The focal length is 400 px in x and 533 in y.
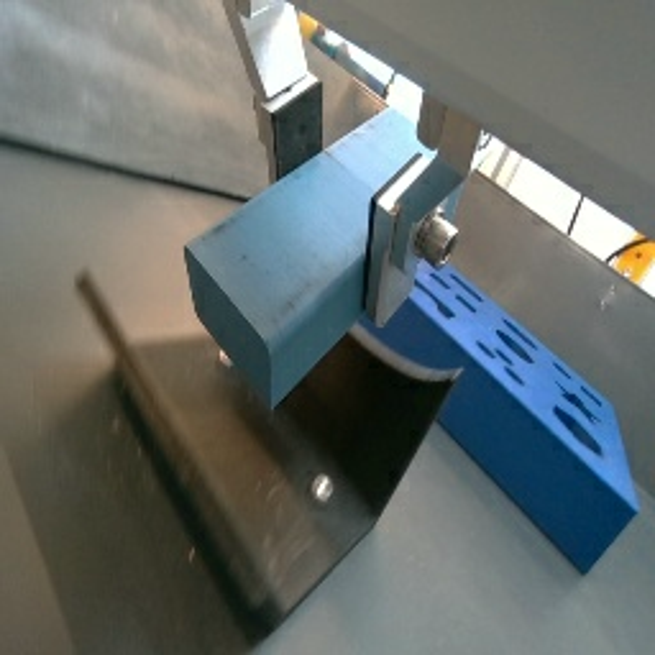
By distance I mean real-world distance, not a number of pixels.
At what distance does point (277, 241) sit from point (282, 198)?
1.5cm

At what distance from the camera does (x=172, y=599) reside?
13.2cm

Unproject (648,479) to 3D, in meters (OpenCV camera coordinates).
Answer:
(0.384, 0.134, 0.463)

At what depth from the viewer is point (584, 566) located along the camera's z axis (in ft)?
0.889

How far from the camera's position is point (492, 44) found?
0.206 feet

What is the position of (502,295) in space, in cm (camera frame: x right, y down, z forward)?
(25.5, -3.3, 55.5)

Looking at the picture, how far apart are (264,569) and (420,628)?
77mm

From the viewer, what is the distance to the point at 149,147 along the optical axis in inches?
14.09

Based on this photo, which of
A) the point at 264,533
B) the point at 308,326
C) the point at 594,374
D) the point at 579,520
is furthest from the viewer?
the point at 594,374

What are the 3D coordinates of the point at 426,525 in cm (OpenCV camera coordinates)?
(6.0, 8.4, 22.4)

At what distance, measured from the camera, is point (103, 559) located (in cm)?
13.0

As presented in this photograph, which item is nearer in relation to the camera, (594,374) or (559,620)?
(559,620)

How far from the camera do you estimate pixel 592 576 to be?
277 mm

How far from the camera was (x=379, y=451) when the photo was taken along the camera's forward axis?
0.195 m

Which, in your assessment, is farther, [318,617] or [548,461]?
[548,461]

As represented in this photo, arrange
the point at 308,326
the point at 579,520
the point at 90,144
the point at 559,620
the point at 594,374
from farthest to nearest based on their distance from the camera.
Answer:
the point at 594,374, the point at 90,144, the point at 579,520, the point at 559,620, the point at 308,326

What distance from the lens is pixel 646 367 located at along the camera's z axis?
18.71 inches

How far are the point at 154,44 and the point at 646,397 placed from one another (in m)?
0.613

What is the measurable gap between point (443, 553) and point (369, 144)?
0.166 m

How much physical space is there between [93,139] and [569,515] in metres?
0.415

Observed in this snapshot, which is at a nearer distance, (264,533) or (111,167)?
(264,533)

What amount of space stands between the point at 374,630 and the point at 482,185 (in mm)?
535

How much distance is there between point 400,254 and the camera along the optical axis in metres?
0.114
